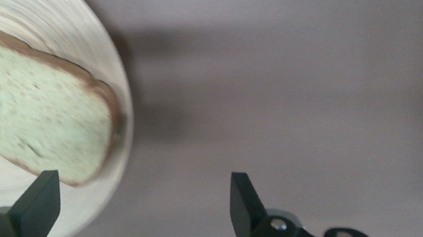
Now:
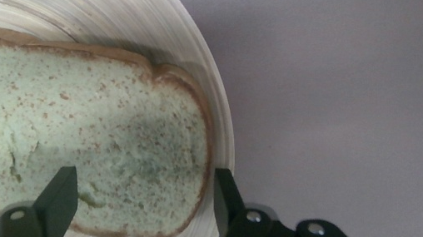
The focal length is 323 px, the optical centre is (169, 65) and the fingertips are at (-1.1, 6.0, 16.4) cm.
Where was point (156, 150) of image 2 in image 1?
[82, 130]
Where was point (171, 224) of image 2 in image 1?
[82, 176]
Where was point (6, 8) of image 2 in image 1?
[14, 24]
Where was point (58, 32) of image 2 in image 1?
[42, 45]
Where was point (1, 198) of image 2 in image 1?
out of view
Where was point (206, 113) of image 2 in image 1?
[116, 115]
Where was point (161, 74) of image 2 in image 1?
[93, 87]
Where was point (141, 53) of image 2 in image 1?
[88, 70]
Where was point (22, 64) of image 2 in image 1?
[16, 61]
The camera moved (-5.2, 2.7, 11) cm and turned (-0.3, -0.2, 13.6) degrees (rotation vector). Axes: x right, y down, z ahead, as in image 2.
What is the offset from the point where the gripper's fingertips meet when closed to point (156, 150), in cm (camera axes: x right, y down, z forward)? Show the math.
Same point in image 1: (82, 130)
Lens distortion: small
With the camera's turn undone = (82, 130) rotated by (0.3, 0.2, -13.6) degrees = (101, 147)
Parallax in x = 101 − 156 = -55 px
Pixels from centre = 101 − 169 = -68 px
Depth = (focal length × move right − pixels from centre × move ahead) ÷ parallax = (323 × (-5.2) − (-68) × 11) ÷ (-55) = (-1679.6 − (-748)) ÷ (-55) = -931.6 ÷ (-55) = 16.9 cm
Right of the camera = (x − centre x) × depth ÷ focal length = (156 − 169) × 16.9 ÷ 323 = -0.7 cm
Down from the camera = (y − centre y) × depth ÷ focal length = (150 − 65) × 16.9 ÷ 323 = 4.4 cm
Offset = (right, down, depth) − fingertips = (-0.7, 4.4, 16.9) − (-1.1, 6.0, 16.4) = (0.4, -1.6, 0.5) cm
Would the fingertips close on that exact spot? maybe
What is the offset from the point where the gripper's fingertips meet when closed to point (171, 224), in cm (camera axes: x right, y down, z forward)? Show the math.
Same point in image 1: (82, 176)
Lens distortion: small
With the camera's turn undone = (82, 176) rotated by (0.3, 0.2, -13.6) degrees = (112, 191)
Parallax in x = 112 − 171 = -59 px
Pixels from centre = 112 − 169 = -57 px
Depth = (focal length × move right − pixels from centre × move ahead) ÷ parallax = (323 × (-5.2) − (-57) × 11) ÷ (-59) = (-1679.6 − (-627)) ÷ (-59) = -1052.6 ÷ (-59) = 17.8 cm
Right of the camera = (x − centre x) × depth ÷ focal length = (171 − 169) × 17.8 ÷ 323 = 0.1 cm
Down from the camera = (y − centre y) × depth ÷ focal length = (224 − 65) × 17.8 ÷ 323 = 8.8 cm
Offset = (right, down, depth) − fingertips = (0.1, 8.8, 17.8) − (-1.1, 6.0, 16.4) = (1.2, 2.8, 1.4) cm
Would the fingertips close on that exact spot? no
